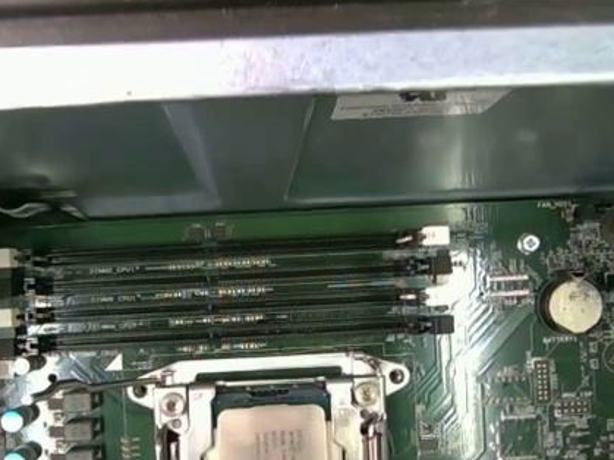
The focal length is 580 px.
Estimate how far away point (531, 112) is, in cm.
11.3
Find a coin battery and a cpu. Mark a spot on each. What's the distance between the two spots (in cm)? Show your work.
Coin battery: pixel (570, 303), depth ≈ 21.0 cm
Cpu: pixel (274, 450), depth ≈ 20.5 cm
Offset in the image plane ≈ 11.9 cm
Depth offset = 21.0 − 20.5 = 0.5 cm
Straight-line distance = √(offset in the image plane² + depth offset²) = √(11.9² + 0.5²) = 11.9 cm
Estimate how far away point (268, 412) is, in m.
0.205
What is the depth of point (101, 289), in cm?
21.1
